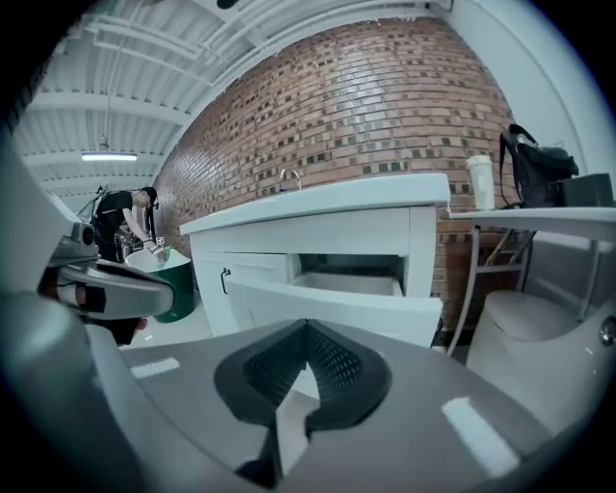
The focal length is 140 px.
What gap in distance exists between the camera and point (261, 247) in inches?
16.15

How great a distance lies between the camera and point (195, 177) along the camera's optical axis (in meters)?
1.36

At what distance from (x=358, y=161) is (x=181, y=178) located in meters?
2.31

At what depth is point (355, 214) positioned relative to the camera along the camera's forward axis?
0.28 metres

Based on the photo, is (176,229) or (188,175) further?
(176,229)

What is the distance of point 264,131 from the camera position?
2.886 ft

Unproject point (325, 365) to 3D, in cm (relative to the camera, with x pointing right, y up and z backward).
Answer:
(1.1, -8.1, -8.3)

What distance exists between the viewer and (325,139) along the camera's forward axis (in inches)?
28.33

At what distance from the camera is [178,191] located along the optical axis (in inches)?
64.38

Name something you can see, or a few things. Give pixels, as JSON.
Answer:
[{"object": "cup", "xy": [477, 181]}]

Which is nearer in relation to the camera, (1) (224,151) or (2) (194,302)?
(1) (224,151)

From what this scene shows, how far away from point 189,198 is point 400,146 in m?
2.17

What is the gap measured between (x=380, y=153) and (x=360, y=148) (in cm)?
10.8

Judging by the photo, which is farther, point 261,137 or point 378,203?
point 261,137

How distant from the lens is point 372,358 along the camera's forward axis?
0.06m

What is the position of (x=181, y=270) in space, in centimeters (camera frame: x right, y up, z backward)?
(-112.7, -20.7, -103.5)

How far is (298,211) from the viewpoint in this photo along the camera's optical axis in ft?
0.98

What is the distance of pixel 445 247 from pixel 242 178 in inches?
54.85
